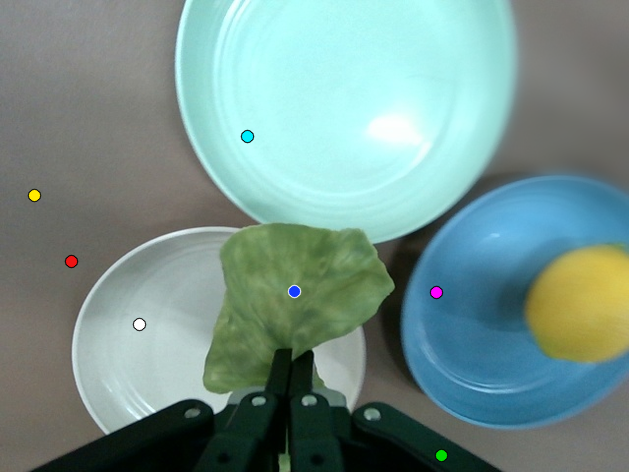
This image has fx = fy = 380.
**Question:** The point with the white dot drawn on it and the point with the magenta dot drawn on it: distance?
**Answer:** 21.3 cm

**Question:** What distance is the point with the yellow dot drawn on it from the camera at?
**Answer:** 24.6 cm

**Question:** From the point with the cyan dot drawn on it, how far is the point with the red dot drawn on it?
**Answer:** 14.9 cm

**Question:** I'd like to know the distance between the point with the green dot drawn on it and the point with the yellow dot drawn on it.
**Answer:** 27.6 cm

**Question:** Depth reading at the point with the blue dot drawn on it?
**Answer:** 15.2 cm

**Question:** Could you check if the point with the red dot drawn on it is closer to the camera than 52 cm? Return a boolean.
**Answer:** true

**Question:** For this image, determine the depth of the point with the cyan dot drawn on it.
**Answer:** 23.7 cm

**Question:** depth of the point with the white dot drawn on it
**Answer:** 26.3 cm

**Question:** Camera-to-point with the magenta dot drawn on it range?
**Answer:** 27.8 cm

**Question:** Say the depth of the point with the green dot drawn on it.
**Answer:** 9.2 cm

